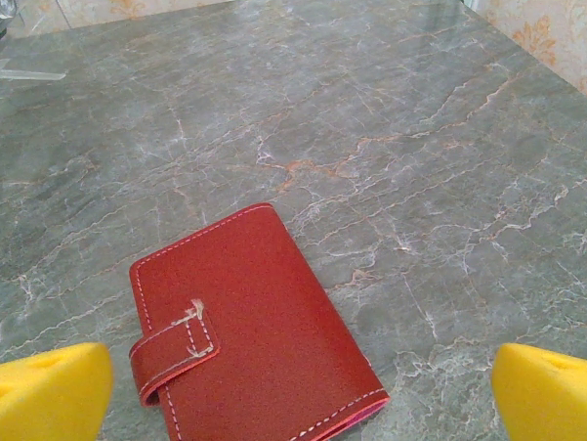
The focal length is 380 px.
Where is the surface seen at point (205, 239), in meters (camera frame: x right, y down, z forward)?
(-0.041, 0.009, 0.181)

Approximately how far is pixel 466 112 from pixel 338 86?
0.092m

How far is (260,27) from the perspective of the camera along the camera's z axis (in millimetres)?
348

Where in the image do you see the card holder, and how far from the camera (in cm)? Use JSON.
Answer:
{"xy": [249, 320], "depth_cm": 15.2}

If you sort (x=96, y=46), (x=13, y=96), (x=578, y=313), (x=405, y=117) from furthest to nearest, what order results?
(x=96, y=46) → (x=13, y=96) → (x=405, y=117) → (x=578, y=313)

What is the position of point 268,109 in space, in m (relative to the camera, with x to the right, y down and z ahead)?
(-0.018, -0.078, 0.269)

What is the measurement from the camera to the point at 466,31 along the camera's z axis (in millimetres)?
321

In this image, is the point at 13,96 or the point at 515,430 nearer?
the point at 515,430

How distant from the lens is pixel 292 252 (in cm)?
17.4

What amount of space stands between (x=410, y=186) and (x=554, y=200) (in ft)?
0.248

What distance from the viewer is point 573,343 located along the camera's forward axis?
15.4 centimetres

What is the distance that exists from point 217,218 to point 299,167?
0.190 ft

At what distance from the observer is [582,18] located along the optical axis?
301mm

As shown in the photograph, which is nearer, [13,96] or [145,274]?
[145,274]

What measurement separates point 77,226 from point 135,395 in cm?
10.5

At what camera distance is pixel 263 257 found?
0.172m

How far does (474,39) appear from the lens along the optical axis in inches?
12.27

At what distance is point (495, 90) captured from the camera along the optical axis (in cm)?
26.6
